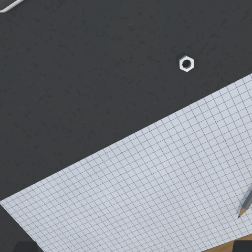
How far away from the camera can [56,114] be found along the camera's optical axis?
359 mm

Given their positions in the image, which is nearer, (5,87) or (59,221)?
(5,87)

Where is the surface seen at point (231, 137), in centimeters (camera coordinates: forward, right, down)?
(35.2, 14.0, 1.6)

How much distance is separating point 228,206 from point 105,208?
184 millimetres

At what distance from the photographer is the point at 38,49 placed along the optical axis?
1.076ft

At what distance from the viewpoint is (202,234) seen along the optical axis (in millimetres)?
419

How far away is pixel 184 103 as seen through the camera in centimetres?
33.9

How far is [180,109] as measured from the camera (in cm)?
34.2

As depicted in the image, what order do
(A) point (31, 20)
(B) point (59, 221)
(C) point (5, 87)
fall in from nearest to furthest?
(A) point (31, 20) < (C) point (5, 87) < (B) point (59, 221)

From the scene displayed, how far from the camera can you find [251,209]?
0.394 m

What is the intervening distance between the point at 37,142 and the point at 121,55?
16.9cm

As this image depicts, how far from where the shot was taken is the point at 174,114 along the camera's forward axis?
13.58 inches

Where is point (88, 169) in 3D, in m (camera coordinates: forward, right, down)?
(0.388, -0.054, 0.062)

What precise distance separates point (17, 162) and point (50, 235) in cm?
13.9

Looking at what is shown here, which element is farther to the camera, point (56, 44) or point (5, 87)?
point (5, 87)

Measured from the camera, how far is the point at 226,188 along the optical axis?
0.383 metres

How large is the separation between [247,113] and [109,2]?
0.214 metres
